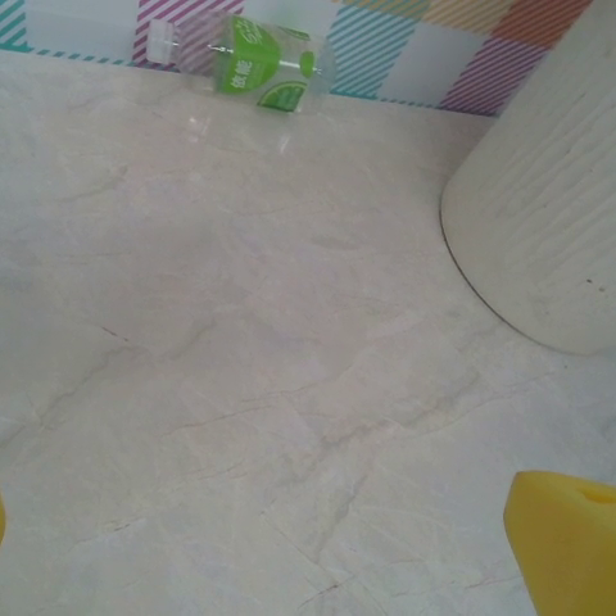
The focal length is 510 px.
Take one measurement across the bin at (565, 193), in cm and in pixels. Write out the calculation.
True size ≈ 23.1 cm
Edges: (553, 49), (553, 348)
Size in pixels = 348 - 49 = 299 px
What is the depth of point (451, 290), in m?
0.43
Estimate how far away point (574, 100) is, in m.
0.32
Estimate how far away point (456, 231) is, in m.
0.44
